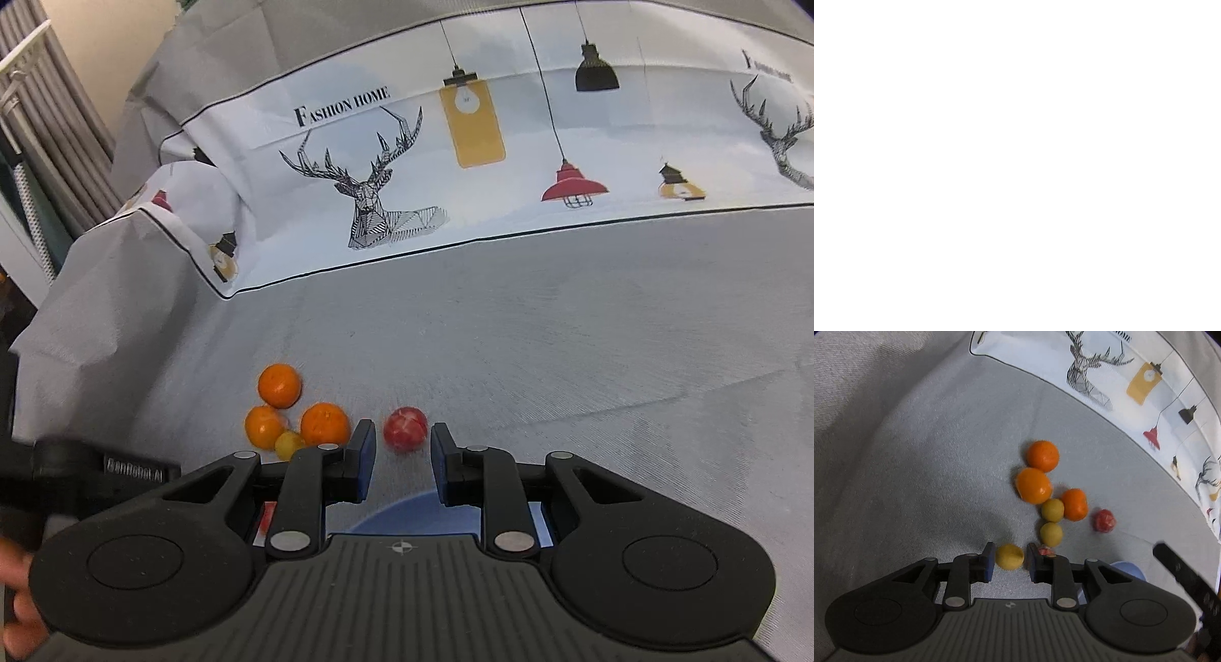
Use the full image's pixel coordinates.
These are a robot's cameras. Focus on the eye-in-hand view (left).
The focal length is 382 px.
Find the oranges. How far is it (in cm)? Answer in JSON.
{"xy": [279, 385], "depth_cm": 31.0}
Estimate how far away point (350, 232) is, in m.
0.471
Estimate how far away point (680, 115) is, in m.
0.321
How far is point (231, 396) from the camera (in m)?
0.354
